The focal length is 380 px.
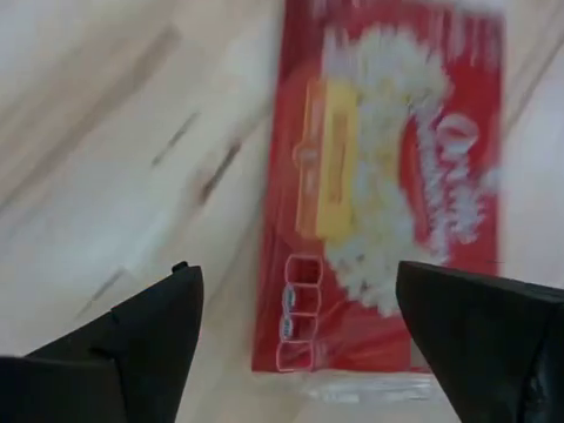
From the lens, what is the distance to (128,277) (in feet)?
0.56

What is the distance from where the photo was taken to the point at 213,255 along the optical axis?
184mm

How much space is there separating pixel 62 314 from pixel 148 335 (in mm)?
114

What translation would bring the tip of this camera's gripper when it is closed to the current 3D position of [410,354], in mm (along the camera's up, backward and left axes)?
(-47, -70, -55)

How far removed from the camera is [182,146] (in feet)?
0.63

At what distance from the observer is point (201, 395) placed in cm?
16.9

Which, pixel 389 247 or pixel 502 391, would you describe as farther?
pixel 389 247

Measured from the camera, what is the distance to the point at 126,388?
2.48 inches

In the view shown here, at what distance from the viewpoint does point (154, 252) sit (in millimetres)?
177

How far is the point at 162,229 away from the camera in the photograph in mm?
180

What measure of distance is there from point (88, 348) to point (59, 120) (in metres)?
0.15

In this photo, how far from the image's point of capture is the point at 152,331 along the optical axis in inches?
2.86

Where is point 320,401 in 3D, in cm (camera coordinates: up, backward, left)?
(-9.2, -18.3, -1.8)

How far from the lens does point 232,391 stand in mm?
172

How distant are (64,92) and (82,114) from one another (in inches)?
0.56

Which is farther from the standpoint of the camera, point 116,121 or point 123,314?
point 116,121

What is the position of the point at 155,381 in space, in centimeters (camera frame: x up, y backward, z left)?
(-3.4, -7.4, 2.5)

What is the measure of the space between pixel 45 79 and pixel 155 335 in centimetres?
16.3

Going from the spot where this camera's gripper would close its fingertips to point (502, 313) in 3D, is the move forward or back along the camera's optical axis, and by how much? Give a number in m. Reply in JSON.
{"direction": "back", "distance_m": 0.041}

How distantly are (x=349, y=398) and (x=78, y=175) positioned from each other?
16.9cm

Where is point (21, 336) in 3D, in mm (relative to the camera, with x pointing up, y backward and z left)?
(-53, -153, 109)

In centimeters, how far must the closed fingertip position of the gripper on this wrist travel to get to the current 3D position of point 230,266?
8.1

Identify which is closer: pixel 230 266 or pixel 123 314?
pixel 123 314

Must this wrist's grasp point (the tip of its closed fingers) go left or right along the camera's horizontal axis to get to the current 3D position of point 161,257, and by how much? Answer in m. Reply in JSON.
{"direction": "left", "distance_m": 0.062}

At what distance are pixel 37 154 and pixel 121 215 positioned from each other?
0.05m
